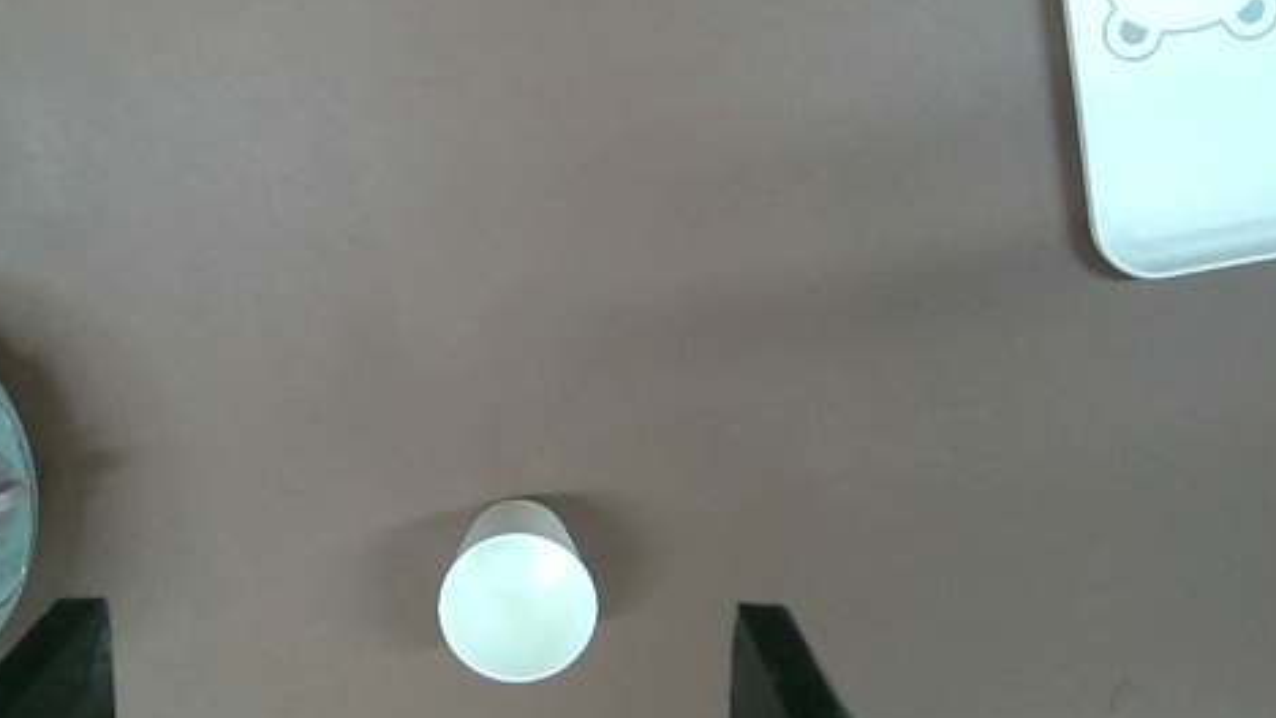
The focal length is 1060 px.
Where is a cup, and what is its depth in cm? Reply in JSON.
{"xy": [518, 605], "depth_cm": 50.4}
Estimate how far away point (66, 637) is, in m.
0.138
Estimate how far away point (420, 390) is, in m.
0.591
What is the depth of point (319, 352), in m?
0.590
